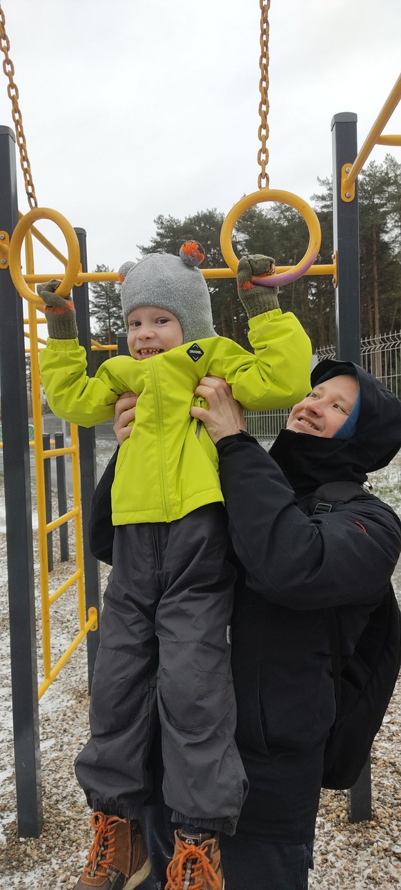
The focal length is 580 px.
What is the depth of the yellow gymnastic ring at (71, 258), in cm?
150.0
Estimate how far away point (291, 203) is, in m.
1.53
